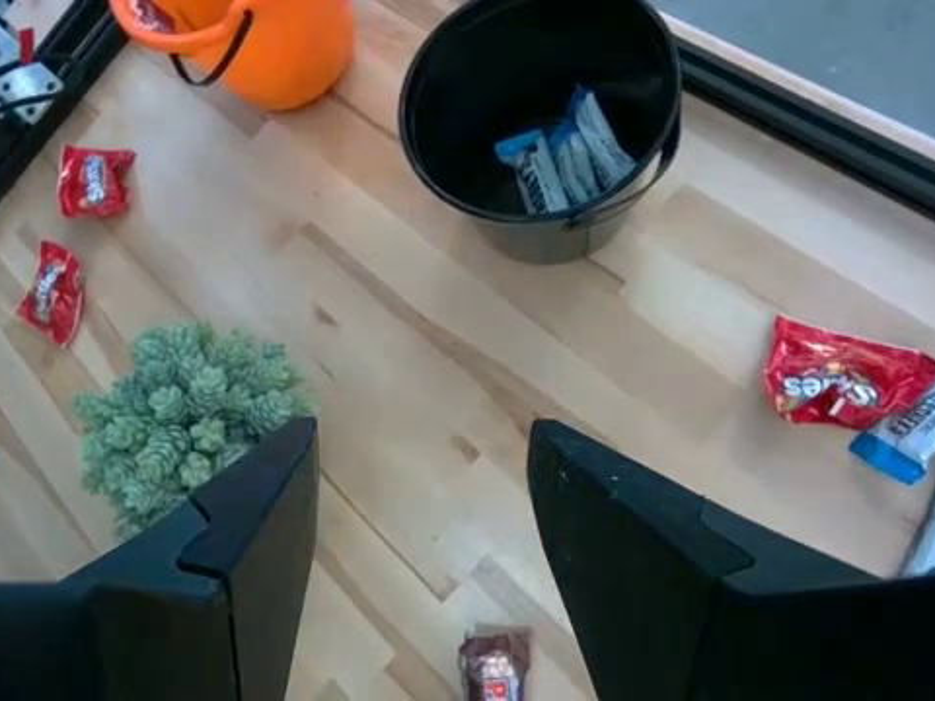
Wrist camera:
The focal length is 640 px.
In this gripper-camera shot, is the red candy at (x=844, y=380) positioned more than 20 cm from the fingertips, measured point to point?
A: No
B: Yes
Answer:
B
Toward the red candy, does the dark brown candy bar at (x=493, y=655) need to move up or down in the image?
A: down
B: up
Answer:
B
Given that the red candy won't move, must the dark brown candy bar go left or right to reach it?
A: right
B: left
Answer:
A
